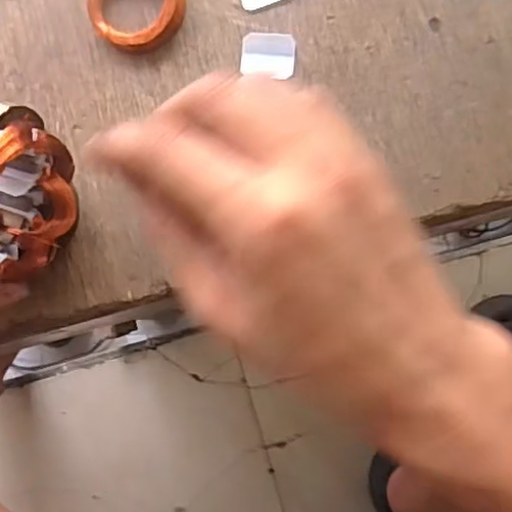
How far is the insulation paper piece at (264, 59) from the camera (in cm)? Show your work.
Opposite edges: (240, 56), (296, 56)
Actual span ≈ 2.5 cm
Apparent span = 296 − 240 = 56 px
Focal length ≈ 650 px
Depth = focal length × actual span / apparent span = 650 × 2.5 / 56 = 29.0 cm
